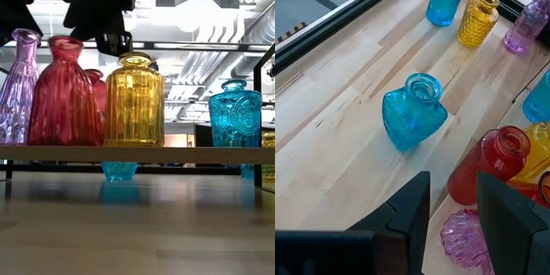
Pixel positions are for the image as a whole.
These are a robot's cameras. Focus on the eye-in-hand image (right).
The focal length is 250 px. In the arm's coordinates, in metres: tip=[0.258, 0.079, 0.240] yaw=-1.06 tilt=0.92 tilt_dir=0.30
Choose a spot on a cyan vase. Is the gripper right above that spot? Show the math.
Cyan vase: pixel (413, 111)
Where the gripper would land: (391, 253)
Error right in the image: about 0.003 m
Error up in the image: about 0.149 m
Image right, in the arm's axes = (cos(yaw), sin(yaw)) = (cos(-1.06), sin(-1.06)) = (0.489, -0.872)
Image up, in the arm's axes = (-sin(yaw), cos(yaw)) = (0.872, 0.489)
Move = error right * image right + error up * image up = 0.003 * (0.489, -0.872) + 0.149 * (0.872, 0.489) = (0.131, 0.070) m
New position = tip + move = (0.258, 0.079) + (0.131, 0.070) = (0.389, 0.149) m
Distance to move = sqrt(0.131^2 + 0.070^2) = 0.149 m
Lined up (within 0.02 m)? 0.149 >= 0.02, so no
